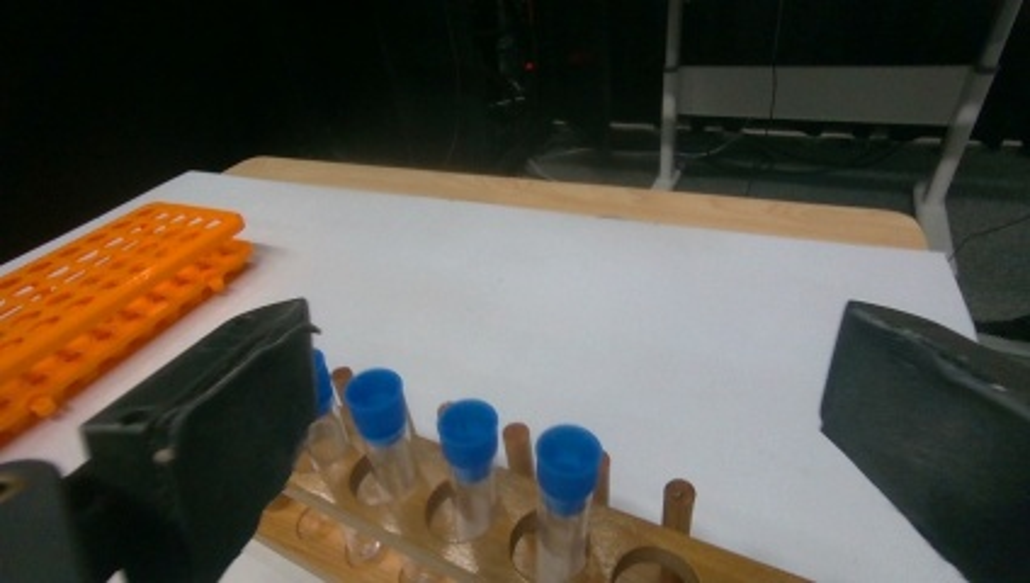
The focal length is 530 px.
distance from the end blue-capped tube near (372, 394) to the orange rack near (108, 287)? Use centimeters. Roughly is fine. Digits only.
34
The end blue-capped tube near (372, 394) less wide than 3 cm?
yes
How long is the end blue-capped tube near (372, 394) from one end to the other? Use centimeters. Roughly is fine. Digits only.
2
